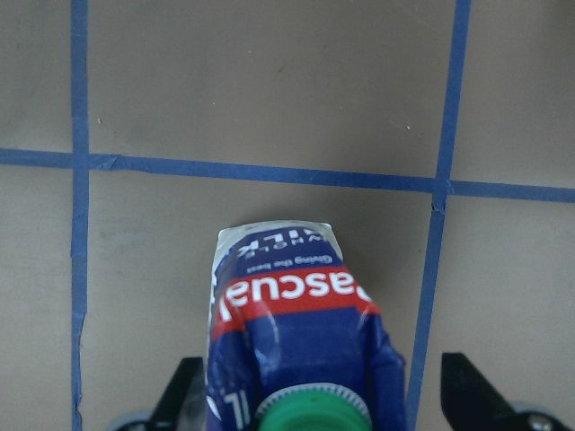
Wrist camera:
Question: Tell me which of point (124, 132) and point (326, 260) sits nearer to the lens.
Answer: point (326, 260)

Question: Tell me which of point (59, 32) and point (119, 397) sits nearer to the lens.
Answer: point (59, 32)

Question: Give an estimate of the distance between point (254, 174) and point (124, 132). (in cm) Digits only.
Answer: 8.6

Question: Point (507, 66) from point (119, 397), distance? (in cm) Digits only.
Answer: 34.6

